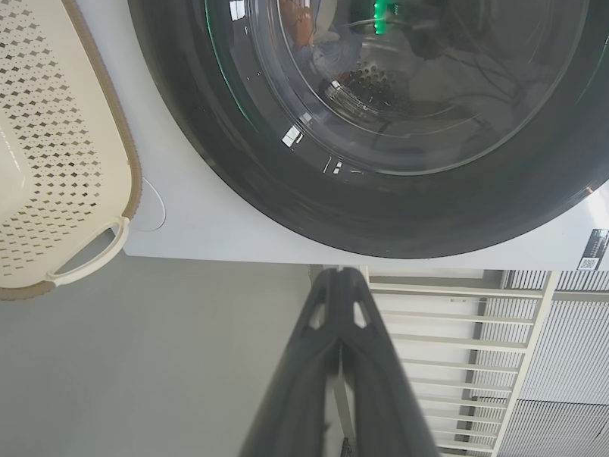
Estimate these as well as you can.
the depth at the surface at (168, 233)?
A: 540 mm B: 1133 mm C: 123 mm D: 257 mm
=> A: 540 mm
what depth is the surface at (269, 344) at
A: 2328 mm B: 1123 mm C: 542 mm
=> B: 1123 mm
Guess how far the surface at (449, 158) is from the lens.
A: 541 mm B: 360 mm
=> B: 360 mm
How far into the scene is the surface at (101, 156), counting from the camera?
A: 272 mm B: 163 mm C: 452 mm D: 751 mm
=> C: 452 mm
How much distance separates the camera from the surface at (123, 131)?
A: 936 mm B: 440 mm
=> B: 440 mm
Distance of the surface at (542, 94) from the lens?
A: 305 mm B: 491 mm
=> A: 305 mm
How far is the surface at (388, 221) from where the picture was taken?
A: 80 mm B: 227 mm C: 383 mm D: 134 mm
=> C: 383 mm
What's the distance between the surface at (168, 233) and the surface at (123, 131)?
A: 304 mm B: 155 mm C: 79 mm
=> B: 155 mm
